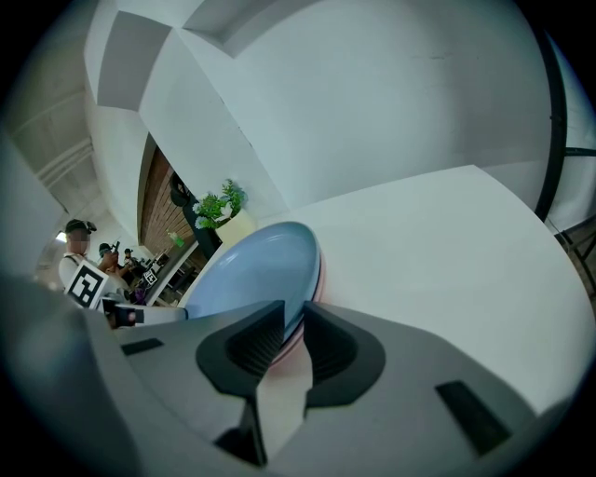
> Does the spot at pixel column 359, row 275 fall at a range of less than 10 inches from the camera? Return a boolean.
True
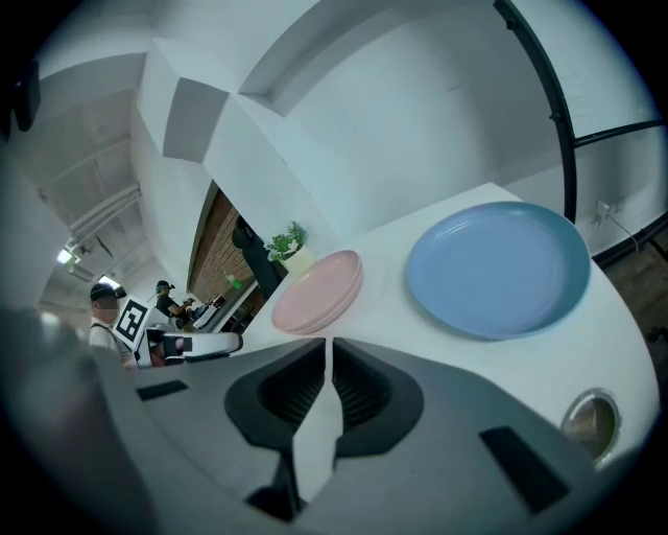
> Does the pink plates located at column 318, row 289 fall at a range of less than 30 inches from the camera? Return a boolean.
True
